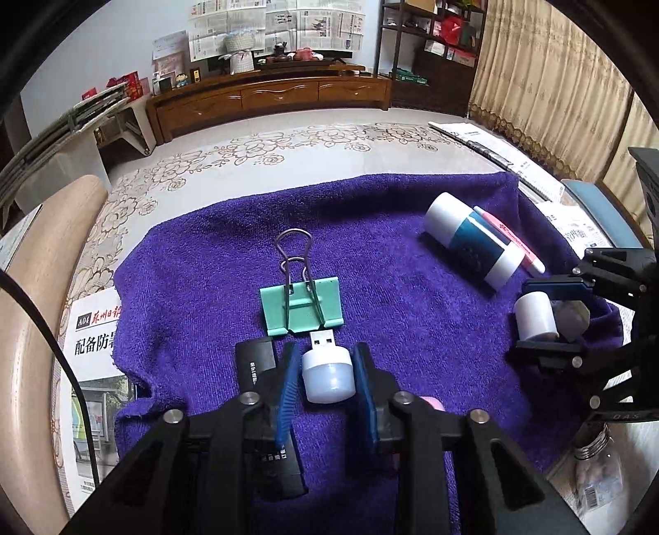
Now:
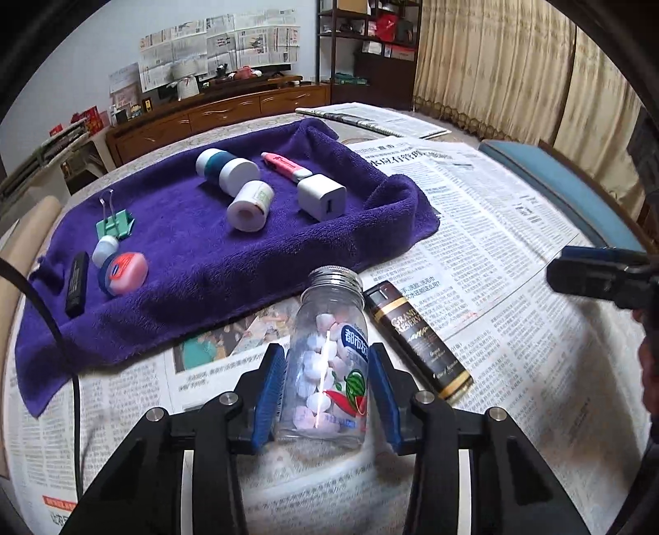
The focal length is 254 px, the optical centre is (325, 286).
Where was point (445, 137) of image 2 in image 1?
[565, 197]
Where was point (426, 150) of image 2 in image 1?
[573, 226]
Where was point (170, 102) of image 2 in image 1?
[221, 75]
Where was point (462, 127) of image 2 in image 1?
[516, 143]
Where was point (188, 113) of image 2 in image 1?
[241, 89]
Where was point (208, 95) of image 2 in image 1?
[263, 72]
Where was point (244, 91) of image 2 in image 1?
[302, 73]
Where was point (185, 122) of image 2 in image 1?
[236, 97]
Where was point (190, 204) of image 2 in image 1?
[429, 281]
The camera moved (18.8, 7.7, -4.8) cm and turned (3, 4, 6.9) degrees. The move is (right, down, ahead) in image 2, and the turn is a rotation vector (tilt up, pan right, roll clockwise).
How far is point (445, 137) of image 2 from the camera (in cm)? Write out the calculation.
Match in image 1: (565, 197)
Lens distortion: too large to triangulate
Depth by eye ≈ 38.3 cm
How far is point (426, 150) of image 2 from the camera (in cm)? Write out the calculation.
Match in image 1: (573, 226)
Lens distortion: too large to triangulate
Depth by eye ≈ 30.2 cm
